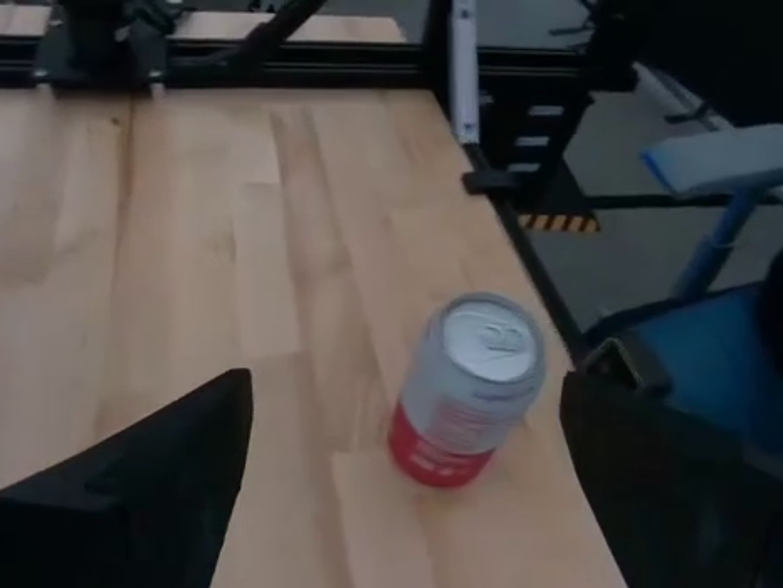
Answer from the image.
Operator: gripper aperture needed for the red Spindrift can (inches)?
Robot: approx. 2.4 inches
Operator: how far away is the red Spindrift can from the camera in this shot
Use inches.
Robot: approx. 10.0 inches
